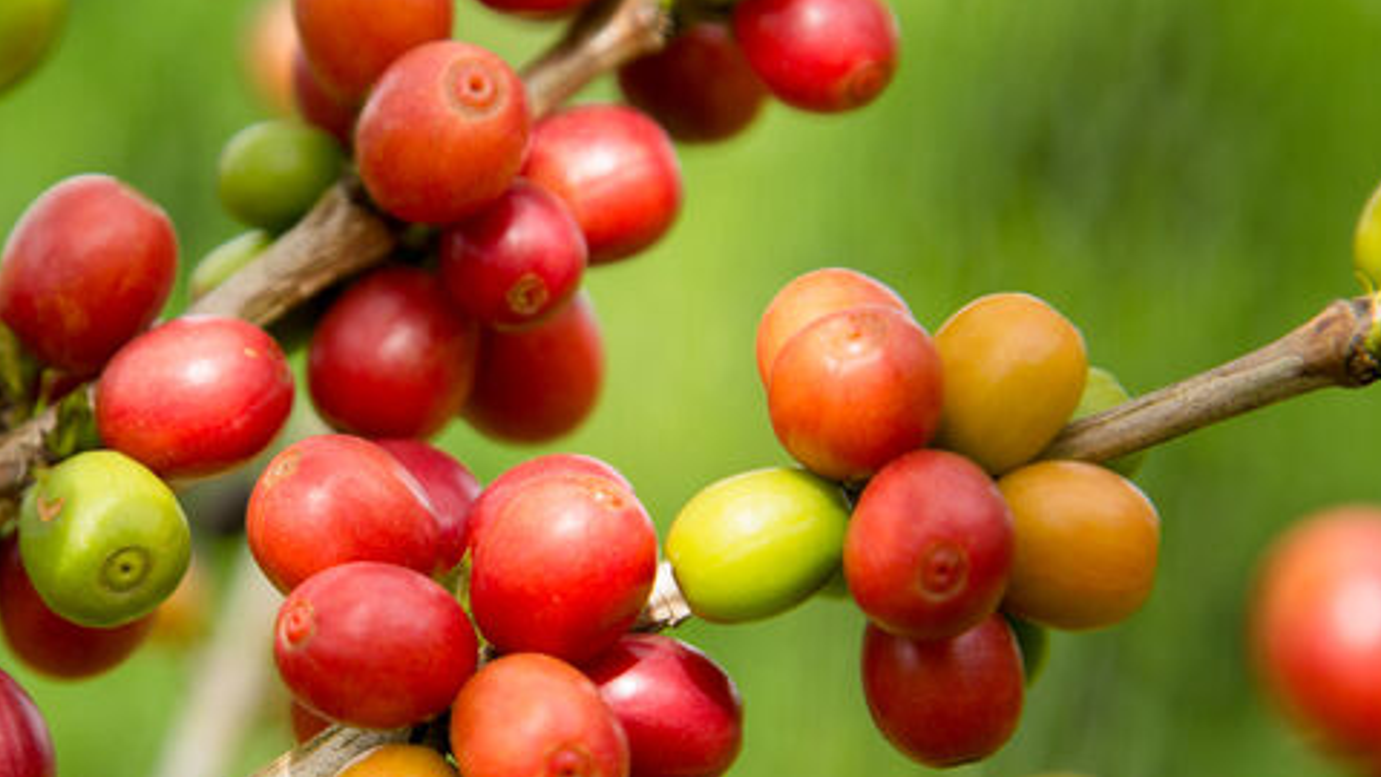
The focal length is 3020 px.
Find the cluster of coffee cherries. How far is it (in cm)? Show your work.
Location: (924, 505)
Edges: (792, 280), (1022, 706)
Size in pixels = sqrt((1022 - 792)^2 + (706 - 280)^2) = 484 px
Actual size: about 3.3 cm
Depth = focal length * actual size / size in pixels = 3020 * 3.3 / 484 = 20.6 cm
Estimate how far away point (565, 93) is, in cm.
24.7
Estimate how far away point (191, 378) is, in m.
0.218
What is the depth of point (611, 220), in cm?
23.8
